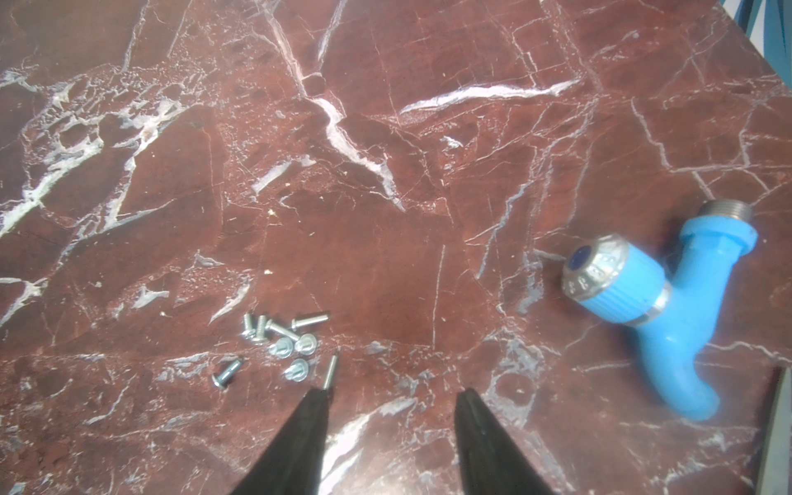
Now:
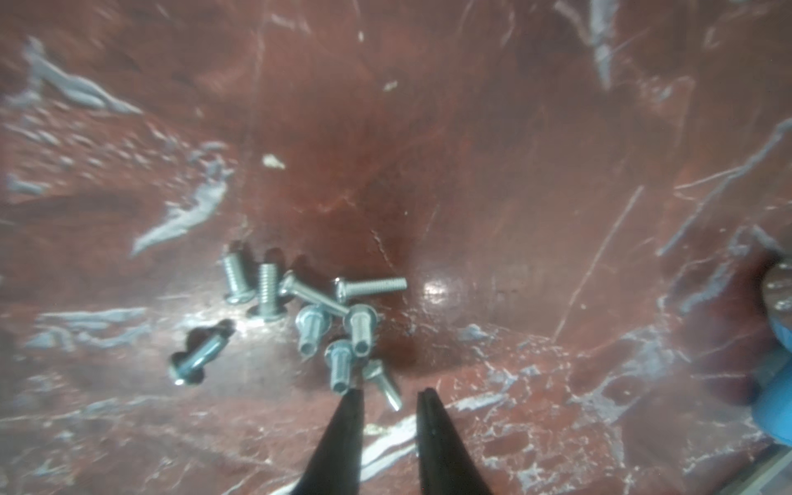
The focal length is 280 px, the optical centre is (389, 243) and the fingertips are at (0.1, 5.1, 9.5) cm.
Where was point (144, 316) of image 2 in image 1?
[207, 356]
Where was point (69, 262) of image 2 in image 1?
[185, 331]
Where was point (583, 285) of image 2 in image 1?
[437, 305]
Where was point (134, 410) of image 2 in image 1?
[189, 423]
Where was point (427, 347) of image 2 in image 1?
[350, 362]
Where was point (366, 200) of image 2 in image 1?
[306, 280]
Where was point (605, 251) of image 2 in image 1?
[441, 282]
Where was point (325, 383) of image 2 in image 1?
[291, 394]
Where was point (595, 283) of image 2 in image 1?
[444, 302]
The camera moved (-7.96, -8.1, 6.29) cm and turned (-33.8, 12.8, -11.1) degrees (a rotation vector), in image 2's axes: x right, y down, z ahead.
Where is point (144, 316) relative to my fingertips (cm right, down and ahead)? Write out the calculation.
Same point in image 1: (207, 356)
Lens distortion: small
Corrected for the turn = (207, 356) rotated by (33.8, -12.8, 11.1) degrees = (101, 139)
Disparity in y = 139 - 316 = -177 px
Pixels from centre = 139 - 243 = -104 px
Depth = (focal length * move down - pixels from centre * move ahead) / disparity = (280 * (-8.1) - (-104) * 6.29) / (-177) = (-2268 - (-654.16)) / (-177) = -1613.84 / (-177) = 9.1 cm
Right of the camera ~ -8.1 cm
Down from the camera ~ 2.2 cm
From the fingertips = (right, down, depth) - fingertips = (-8.1, 2.2, 9.1) - (0.1, 5.1, 9.5) = (-8.2, -2.9, -0.4) cm
Would closing now pinch that exact spot? no
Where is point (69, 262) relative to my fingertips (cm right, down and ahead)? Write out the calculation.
Same point in image 1: (185, 331)
Lens distortion: small, but non-square pixels can throw off triangulation
Depth by eye ~ 7.9 cm
Right of the camera = (x - centre x) * depth / focal length = (69 - 389) * 7.9 / 280 = -9.0 cm
Down from the camera = (y - centre y) * depth / focal length = (262 - 243) * 7.9 / 280 = 0.5 cm
From the fingertips = (right, down, depth) - fingertips = (-9.0, 0.5, 7.9) - (0.1, 5.1, 9.5) = (-9.1, -4.6, -1.6) cm
Would closing now pinch that exact spot? no
